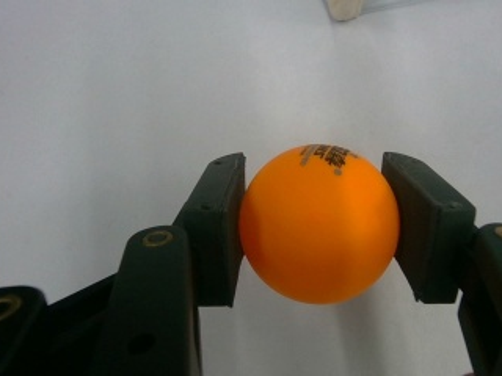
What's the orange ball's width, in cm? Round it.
4 centimetres

